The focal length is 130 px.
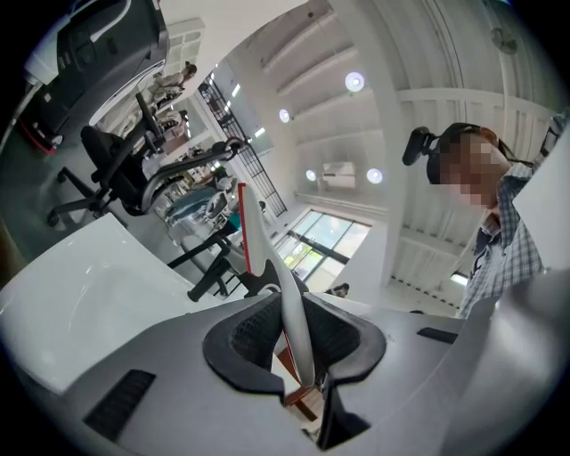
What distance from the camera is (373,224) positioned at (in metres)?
4.277

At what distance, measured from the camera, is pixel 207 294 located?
1.462 ft

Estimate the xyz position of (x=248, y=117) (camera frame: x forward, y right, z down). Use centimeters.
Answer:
(475.6, -168.6, -472.2)

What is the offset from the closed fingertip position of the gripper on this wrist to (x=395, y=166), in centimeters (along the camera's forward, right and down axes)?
(107.5, 117.8, -72.4)

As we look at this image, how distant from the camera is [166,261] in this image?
1.027 metres

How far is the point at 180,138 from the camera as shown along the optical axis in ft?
12.137

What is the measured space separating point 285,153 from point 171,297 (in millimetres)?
6950

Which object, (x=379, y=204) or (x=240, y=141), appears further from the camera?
(x=379, y=204)

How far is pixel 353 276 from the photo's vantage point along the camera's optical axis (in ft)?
11.276

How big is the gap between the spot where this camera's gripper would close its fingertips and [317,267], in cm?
477.6

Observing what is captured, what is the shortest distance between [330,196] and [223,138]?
16.734 feet

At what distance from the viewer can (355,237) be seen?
182.30 inches

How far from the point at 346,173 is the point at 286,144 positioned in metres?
3.238

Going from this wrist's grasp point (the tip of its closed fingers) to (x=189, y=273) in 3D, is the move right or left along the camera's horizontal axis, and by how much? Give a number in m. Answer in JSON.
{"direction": "left", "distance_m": 1.054}

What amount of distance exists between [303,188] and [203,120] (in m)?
5.528

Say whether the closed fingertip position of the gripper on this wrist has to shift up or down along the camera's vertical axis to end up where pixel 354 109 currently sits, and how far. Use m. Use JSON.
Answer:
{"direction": "up", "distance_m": 3.792}

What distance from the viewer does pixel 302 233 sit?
19.366ft

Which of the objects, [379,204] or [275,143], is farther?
[275,143]

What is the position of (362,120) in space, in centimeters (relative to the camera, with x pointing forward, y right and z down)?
(333.4, 238.4, -339.6)

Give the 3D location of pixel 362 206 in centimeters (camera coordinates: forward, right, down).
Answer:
(473.0, 279.6, -78.3)

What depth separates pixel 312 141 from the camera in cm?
531.8

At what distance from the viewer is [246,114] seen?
15.290 ft

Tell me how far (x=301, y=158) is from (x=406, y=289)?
266.46 inches

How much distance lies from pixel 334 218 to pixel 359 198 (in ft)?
4.482

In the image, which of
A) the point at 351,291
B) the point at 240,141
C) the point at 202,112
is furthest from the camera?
the point at 202,112

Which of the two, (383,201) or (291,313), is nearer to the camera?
(291,313)

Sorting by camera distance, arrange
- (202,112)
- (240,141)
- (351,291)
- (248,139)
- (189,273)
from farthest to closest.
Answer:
(248,139) > (202,112) > (351,291) > (189,273) > (240,141)
